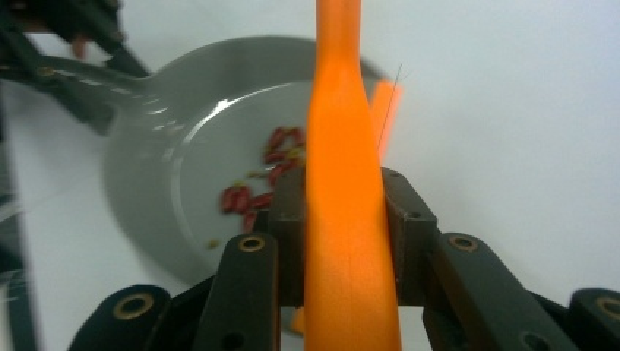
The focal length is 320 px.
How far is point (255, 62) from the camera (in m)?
0.246
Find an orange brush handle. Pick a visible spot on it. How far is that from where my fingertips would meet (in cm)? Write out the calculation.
Where the fingertips would meet: pixel (334, 193), depth ~ 11.2 cm
Orange brush handle: pixel (350, 300), depth ~ 7.3 cm
Forward = object depth - fingertip depth = 7.3 - 11.2 = -3.9 cm
Right of the fingertips ~ 0.0 cm
Down from the fingertips ~ 2.2 cm
Distance = sqrt(forward**2 + right**2 + down**2) = sqrt((-3.9)**2 + 0.0**2 + 2.2**2) = 4.5 cm
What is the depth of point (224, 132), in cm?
23.1
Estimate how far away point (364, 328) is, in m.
0.069
